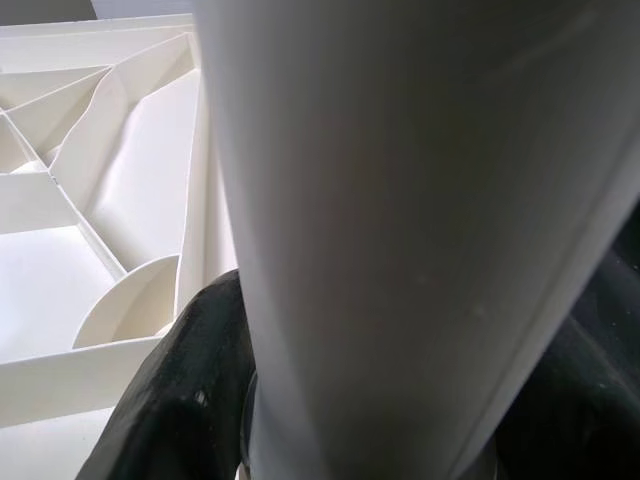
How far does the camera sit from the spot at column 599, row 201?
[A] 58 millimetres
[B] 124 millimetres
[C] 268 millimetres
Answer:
A
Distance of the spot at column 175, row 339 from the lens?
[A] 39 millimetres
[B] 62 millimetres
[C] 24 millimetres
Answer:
B
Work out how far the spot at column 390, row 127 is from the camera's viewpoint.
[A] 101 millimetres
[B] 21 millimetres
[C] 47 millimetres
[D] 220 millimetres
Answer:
C
